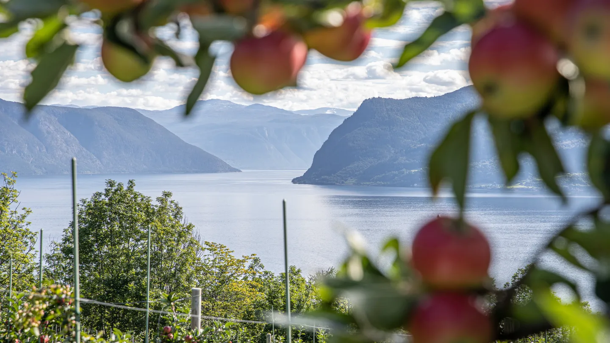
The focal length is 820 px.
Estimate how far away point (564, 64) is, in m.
0.641
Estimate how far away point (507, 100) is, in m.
0.640
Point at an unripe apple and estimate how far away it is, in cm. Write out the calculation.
Location: (514, 70)
Endpoints: (512, 24), (516, 117)
Size in the image = sqrt((516 - 512)**2 + (117 - 24)**2) = 93 px
Physical size ~ 7.2 cm
Distance from the camera = focal length * physical size / size in the image = 820 * 7.2 / 93 = 63.5 cm
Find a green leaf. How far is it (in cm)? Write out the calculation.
Location: (453, 159)
Endpoints: (460, 207), (469, 112)
Size in the image = sqrt((469 - 460)**2 + (207 - 112)**2) = 95 px
Physical size ~ 7.5 cm
Distance from the camera = focal length * physical size / size in the image = 820 * 7.5 / 95 = 64.7 cm
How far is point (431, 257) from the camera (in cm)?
64.1
